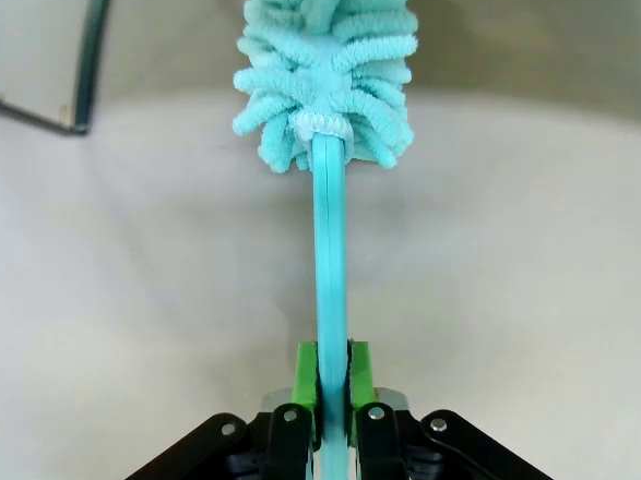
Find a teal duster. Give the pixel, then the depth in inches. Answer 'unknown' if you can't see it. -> <330, 258>, 5.1 inches
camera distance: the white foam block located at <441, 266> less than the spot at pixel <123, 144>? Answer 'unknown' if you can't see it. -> unknown
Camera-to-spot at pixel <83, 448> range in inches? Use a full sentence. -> The distance from the camera to the spot at pixel <83, 448> is 7.4 inches.
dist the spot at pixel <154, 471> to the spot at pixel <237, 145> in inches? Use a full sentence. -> The spot at pixel <237, 145> lies at a distance from the spot at pixel <154, 471> of about 5.7 inches.
